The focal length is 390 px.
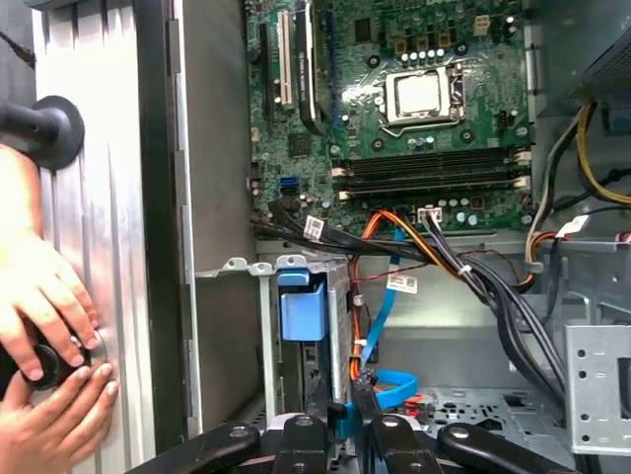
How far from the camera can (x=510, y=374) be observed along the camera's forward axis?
1.119 feet

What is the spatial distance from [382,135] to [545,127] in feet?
0.446

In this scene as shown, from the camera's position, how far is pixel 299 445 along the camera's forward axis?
0.097 metres

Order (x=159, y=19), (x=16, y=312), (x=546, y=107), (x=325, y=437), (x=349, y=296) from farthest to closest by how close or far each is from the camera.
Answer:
(x=16, y=312), (x=546, y=107), (x=349, y=296), (x=159, y=19), (x=325, y=437)

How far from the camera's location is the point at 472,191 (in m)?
0.326

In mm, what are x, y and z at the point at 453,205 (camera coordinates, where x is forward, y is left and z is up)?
(328, -117, 31)

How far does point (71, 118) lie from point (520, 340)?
0.487 metres

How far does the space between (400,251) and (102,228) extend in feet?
1.100

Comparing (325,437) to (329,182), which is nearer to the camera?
(325,437)

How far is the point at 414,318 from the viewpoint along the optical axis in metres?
0.359

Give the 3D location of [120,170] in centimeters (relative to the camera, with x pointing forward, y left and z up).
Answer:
(42.8, 21.3, 7.9)

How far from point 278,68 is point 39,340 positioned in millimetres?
363

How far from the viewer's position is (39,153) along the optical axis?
1.440 feet

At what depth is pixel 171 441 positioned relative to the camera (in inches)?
8.58

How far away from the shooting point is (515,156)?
0.309 metres

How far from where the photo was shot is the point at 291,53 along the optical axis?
0.352m

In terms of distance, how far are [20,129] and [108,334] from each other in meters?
0.235

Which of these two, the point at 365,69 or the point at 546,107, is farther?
the point at 365,69

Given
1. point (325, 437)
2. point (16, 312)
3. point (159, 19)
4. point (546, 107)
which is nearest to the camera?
point (325, 437)

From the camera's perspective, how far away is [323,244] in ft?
0.967

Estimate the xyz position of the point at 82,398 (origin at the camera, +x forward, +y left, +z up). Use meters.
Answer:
(0.406, 0.244, -0.164)

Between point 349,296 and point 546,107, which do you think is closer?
point 349,296

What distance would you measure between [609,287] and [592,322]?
33 mm
